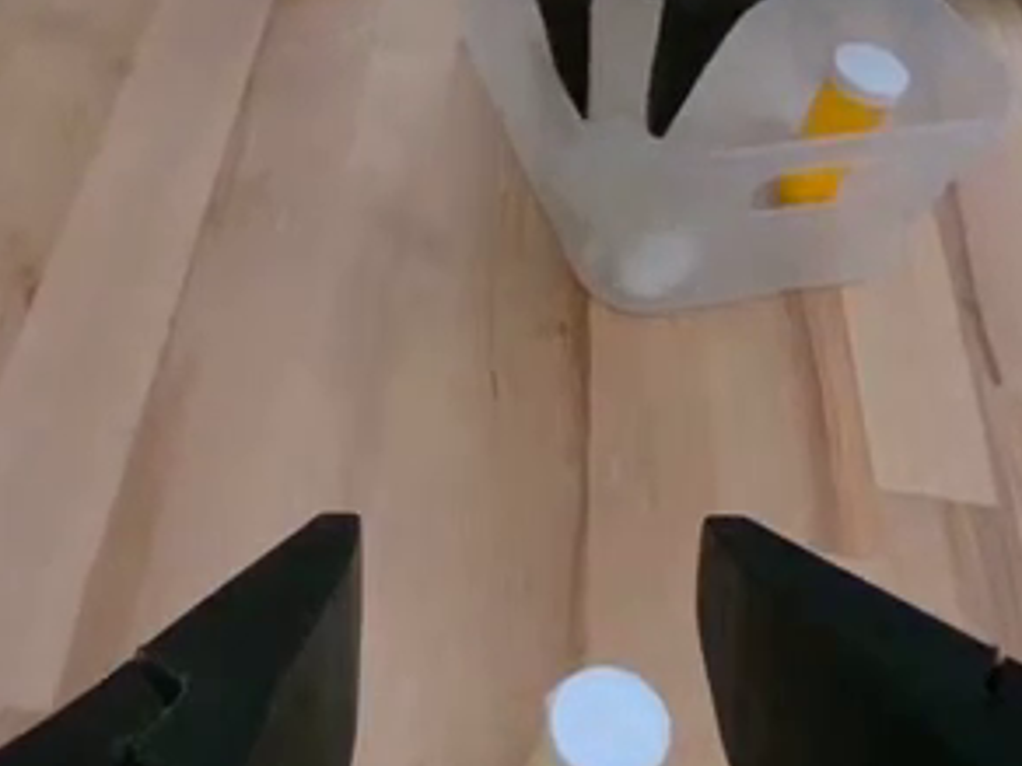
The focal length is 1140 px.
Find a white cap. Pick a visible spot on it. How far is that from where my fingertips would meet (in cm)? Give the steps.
Where the fingertips would meet: at (545, 557), depth ≈ 10.9 cm
White cap: at (603, 704), depth ≈ 24.3 cm
Forward = object depth - fingertip depth = 24.3 - 10.9 = 13.4 cm
Right of the fingertips ≈ 2.5 cm
Down from the fingertips ≈ 5.5 cm
Total distance = √(forward² + right² + down²) = √(13.4² + 2.5² + 5.5²) = 14.7 cm
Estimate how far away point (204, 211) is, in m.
0.402
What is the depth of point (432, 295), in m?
0.389
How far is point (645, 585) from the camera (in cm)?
33.1
